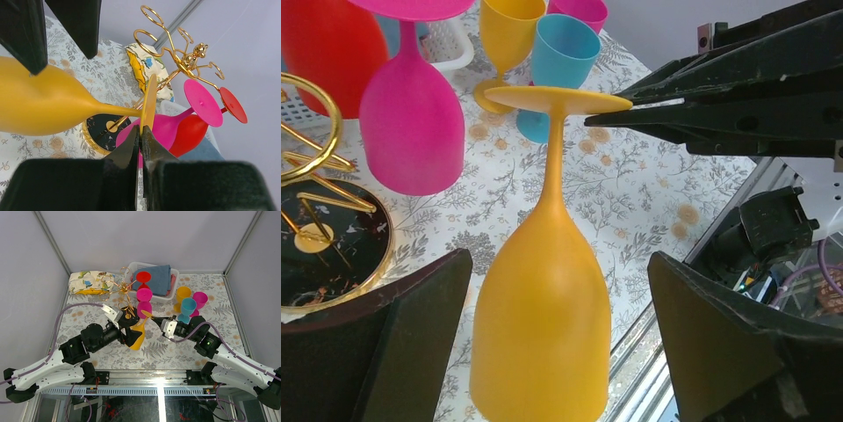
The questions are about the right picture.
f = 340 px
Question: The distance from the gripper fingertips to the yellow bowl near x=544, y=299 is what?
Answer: 2.5 cm

